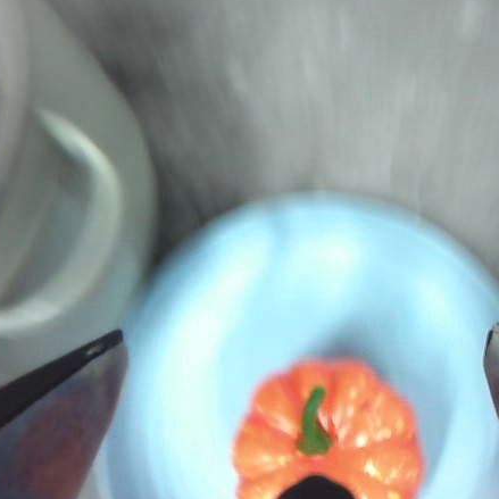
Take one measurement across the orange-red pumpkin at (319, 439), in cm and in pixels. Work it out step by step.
True size ≈ 7.2 cm
Edge pixels: (235, 439), (418, 439)
Apparent size = 418 - 235 = 183 px
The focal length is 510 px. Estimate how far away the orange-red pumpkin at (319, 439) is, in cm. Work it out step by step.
Distance from the camera = focal length × true size / apparent size = 510 × 7.2 / 183 = 20.1 cm
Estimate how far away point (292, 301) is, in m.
0.271
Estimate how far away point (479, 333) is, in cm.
24.8
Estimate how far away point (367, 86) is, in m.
0.312
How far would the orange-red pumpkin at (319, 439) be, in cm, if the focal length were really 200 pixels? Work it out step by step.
Distance from the camera = focal length × true size / apparent size = 200 × 7.2 / 183 = 7.9 cm
